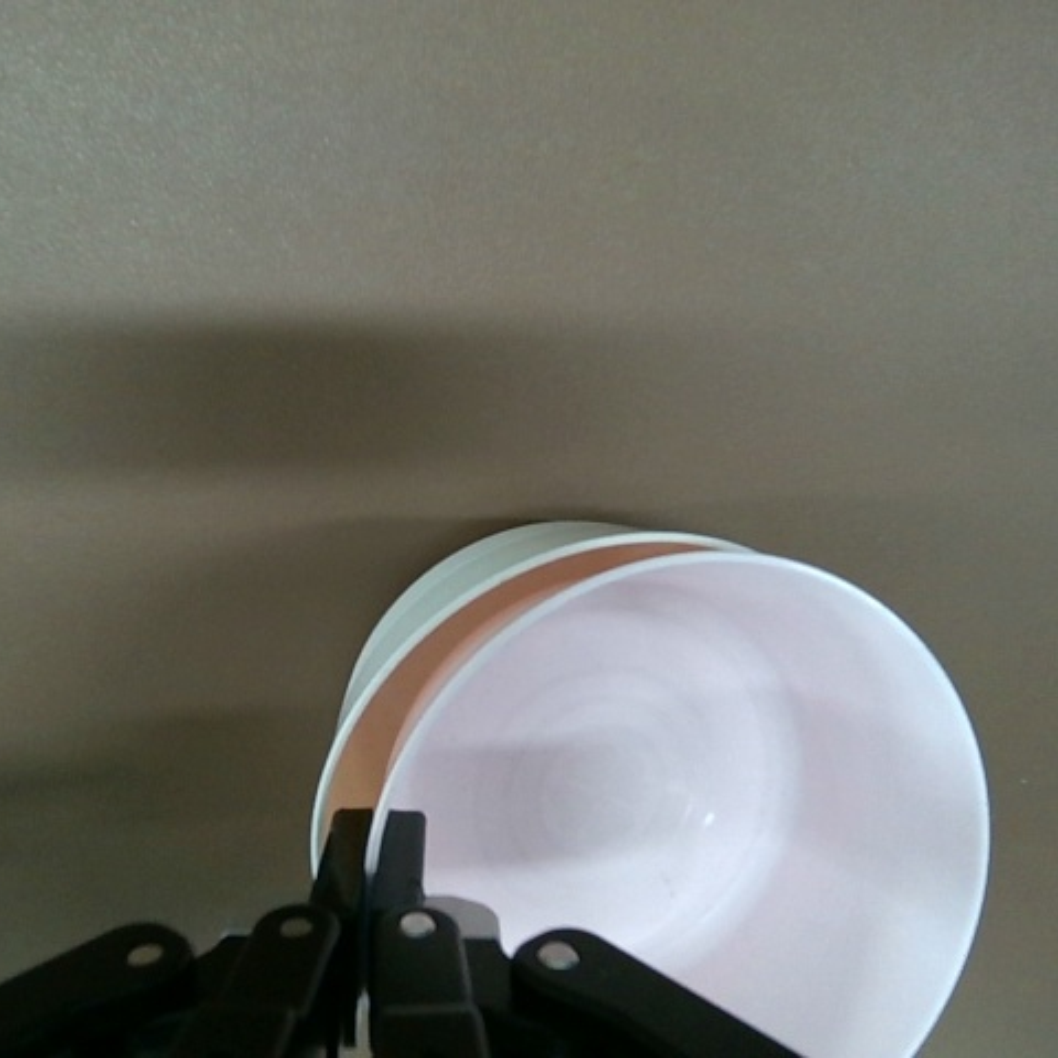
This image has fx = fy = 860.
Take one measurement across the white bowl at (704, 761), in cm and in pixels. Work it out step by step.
Real span ~ 11.3 cm
Opposite edges: (445, 680), (986, 876)
Apparent span = sqrt((986 - 445)**2 + (876 - 680)**2) = 575 px
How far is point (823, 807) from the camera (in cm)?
19.2
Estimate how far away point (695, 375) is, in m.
0.19
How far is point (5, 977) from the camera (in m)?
0.20
